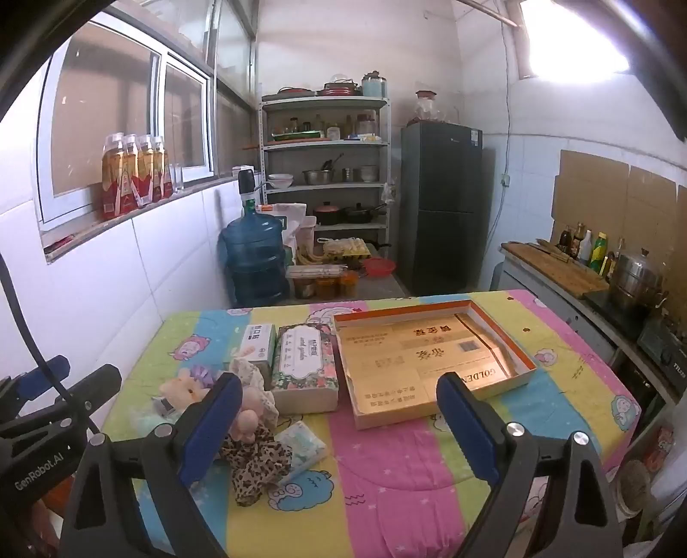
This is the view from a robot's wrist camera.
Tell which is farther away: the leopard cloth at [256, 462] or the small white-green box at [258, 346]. the small white-green box
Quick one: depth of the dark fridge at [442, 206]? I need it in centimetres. roughly 189.2 centimeters
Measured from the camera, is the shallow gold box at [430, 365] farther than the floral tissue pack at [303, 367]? yes
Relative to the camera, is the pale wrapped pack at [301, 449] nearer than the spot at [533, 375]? yes
